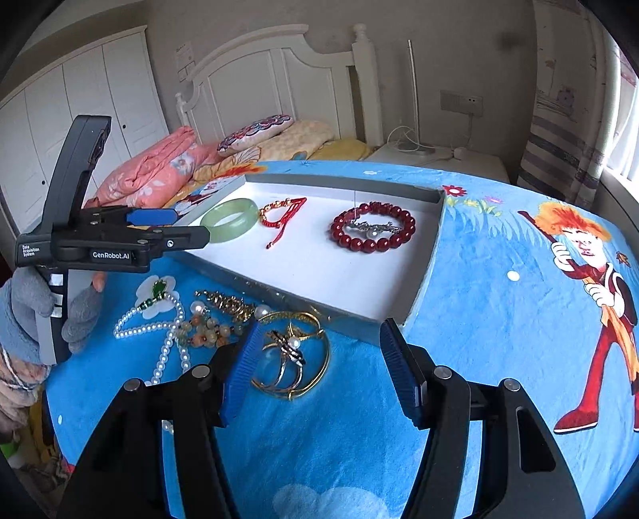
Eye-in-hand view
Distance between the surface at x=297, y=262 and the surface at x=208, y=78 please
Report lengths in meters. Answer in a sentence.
The segment joining the surface at x=297, y=262 and the surface at x=208, y=78 has a length of 1.657 meters.

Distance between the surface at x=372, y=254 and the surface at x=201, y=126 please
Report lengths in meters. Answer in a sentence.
The segment joining the surface at x=372, y=254 and the surface at x=201, y=126 has a length of 1.853 meters.

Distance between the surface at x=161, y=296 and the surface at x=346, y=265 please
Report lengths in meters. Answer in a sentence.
The segment joining the surface at x=161, y=296 and the surface at x=346, y=265 has a length of 0.195 meters.

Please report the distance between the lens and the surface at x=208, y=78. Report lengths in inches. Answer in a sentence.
The distance from the camera to the surface at x=208, y=78 is 44.3 inches.

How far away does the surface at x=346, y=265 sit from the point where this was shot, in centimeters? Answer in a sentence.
Seen from the camera, the surface at x=346, y=265 lies at a depth of 21.1 centimeters.

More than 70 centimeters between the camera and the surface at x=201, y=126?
yes

